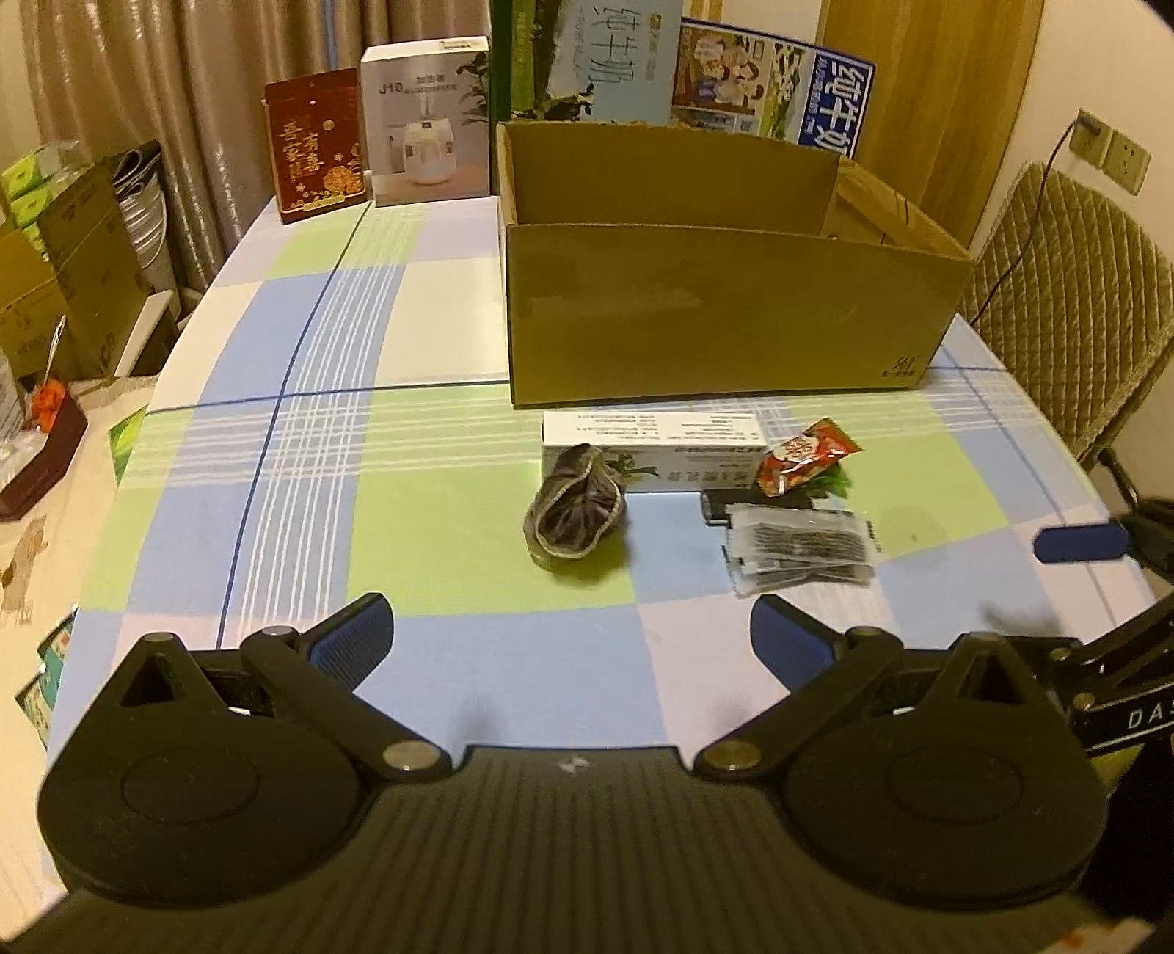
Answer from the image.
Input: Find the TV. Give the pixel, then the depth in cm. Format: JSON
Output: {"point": null, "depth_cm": null}
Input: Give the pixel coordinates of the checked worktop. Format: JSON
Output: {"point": [456, 456]}
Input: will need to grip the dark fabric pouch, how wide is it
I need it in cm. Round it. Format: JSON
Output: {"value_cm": 4}
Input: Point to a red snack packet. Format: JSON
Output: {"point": [804, 459]}
